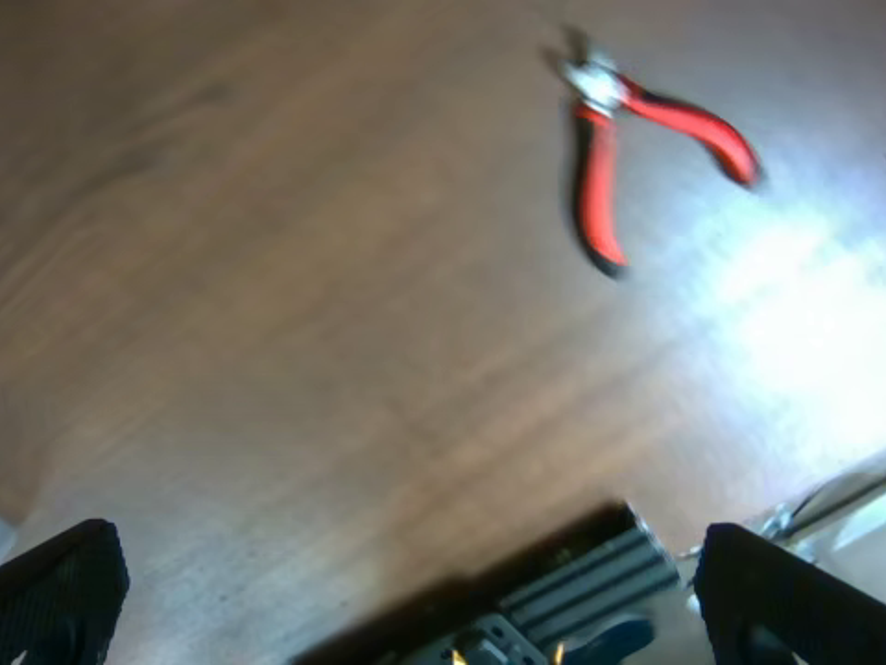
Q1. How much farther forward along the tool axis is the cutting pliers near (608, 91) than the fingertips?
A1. Estimated 21.2 cm.

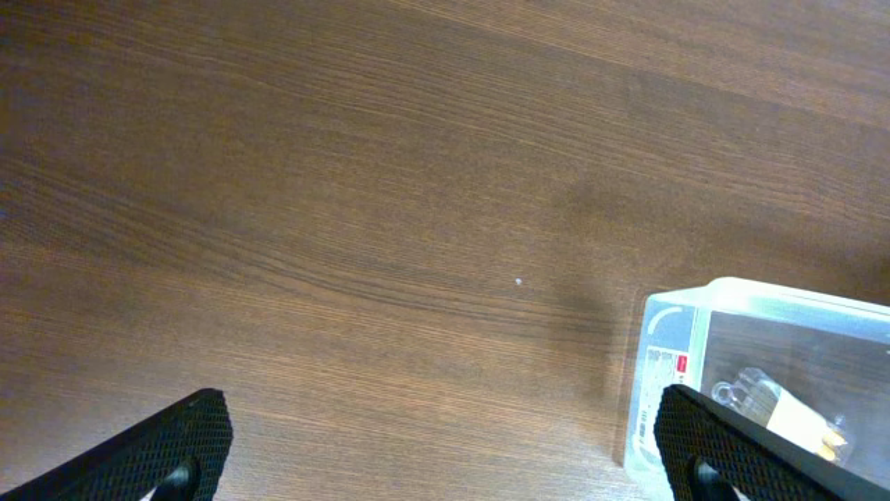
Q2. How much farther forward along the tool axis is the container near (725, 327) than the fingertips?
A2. Estimated 27.2 cm.

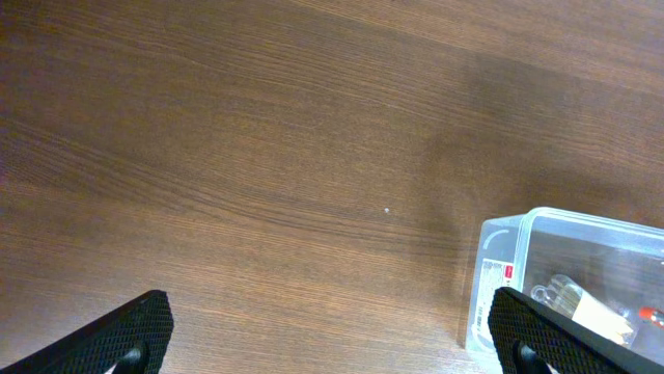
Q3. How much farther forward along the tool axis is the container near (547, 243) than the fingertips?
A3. Estimated 27.3 cm.

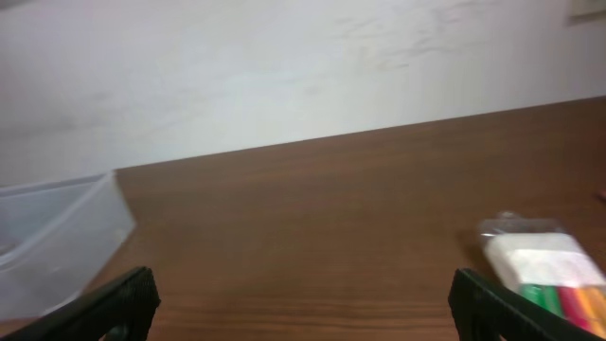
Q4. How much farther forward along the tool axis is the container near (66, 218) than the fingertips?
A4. Estimated 22.6 cm.

